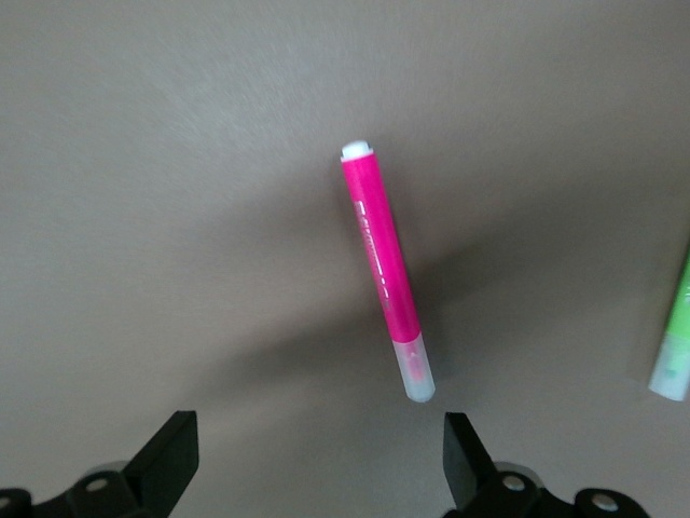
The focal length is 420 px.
**Question:** Find the left/right offset of the lime-green marker @ (670, 382) relative to the tips of the gripper.
**Answer:** 0.190m to the right, approximately.

**Question:** to point at the pink marker @ (360, 166) how must the gripper move in left right and up down
**Answer:** About 0.016m to the right and 0.102m up.

**Question:** Would the gripper still be short of the pink marker @ (360, 166) after advancing 0.014m in the direction it points? Write 1 for yes and 0 for no.
**Answer:** 1

**Question:** How far ahead of the fingertips is the lime-green marker @ (670, 382), measured along the gripper's pointing direction?
**Answer:** 0.067m along the approach axis.

